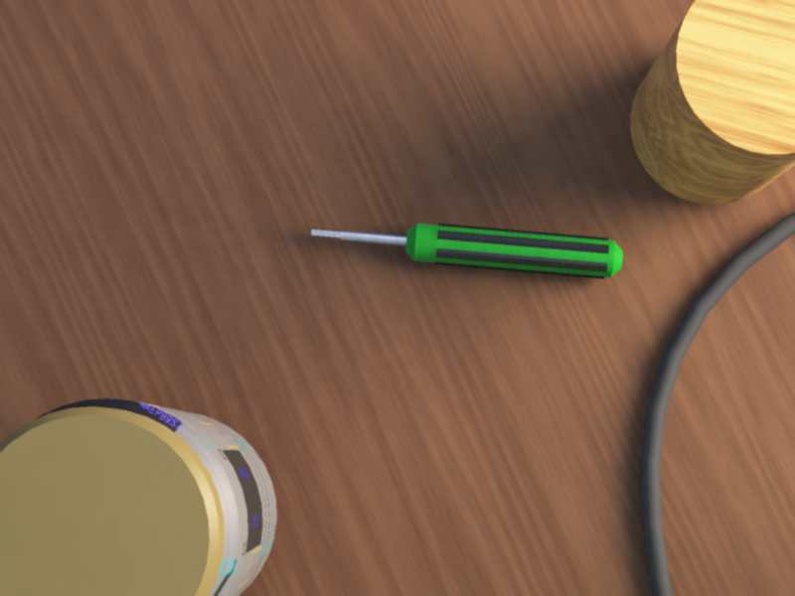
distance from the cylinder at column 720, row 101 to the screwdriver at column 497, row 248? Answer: 0.095 m
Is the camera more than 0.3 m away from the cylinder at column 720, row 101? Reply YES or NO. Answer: YES
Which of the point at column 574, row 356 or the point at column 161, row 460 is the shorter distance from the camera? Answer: the point at column 161, row 460
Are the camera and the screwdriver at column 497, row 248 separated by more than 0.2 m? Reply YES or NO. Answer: YES
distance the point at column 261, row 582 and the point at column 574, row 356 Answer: 0.126 m
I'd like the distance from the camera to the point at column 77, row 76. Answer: 0.484 m
